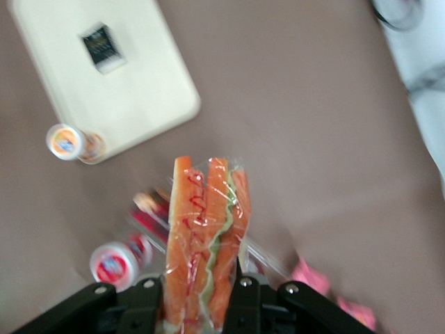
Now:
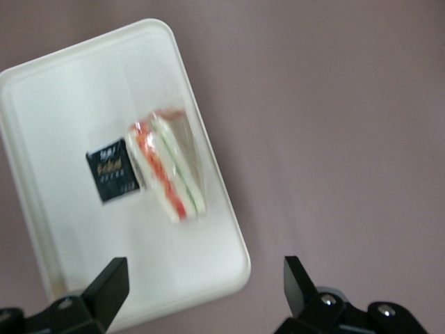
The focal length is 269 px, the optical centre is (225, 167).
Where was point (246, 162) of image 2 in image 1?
[192, 35]
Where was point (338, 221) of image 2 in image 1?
[259, 67]
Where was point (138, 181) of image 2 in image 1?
[119, 52]
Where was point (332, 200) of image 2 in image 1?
[254, 53]
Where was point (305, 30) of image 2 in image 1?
out of view
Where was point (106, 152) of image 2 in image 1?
[95, 35]
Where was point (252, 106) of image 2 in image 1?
out of view
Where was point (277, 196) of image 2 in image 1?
[215, 55]
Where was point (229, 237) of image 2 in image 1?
[185, 87]
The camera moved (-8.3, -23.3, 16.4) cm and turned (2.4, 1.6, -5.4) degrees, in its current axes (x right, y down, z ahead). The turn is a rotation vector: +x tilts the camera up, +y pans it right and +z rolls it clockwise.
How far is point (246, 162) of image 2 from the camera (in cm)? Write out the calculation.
Same point in image 1: (192, 35)
Lens distortion: small
Without the rotation = (192, 35) rotated by (-2.4, -1.6, 5.4) degrees = (197, 46)
Parallax in y = 46 - 162 = -116 px
Pixels from centre = 46 - 167 = -121 px
Depth = (focal length × move down - pixels from centre × move ahead) / parallax = (269 × (-23.3) - (-121) × 16.4) / (-116) = (-6267.7 - (-1984.4)) / (-116) = -4283.3 / (-116) = 36.9 cm
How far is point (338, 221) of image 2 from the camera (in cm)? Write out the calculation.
Same point in image 1: (259, 67)
Lens distortion: small
Without the rotation = (259, 67) rotated by (-2.4, -1.6, 5.4) degrees = (260, 83)
Parallax in y = 83 - 221 = -138 px
Pixels from centre = 83 - 167 = -84 px
Depth = (focal length × move down - pixels from centre × move ahead) / parallax = (269 × (-23.3) - (-84) × 16.4) / (-138) = (-6267.7 - (-1377.6)) / (-138) = -4890.1 / (-138) = 35.4 cm
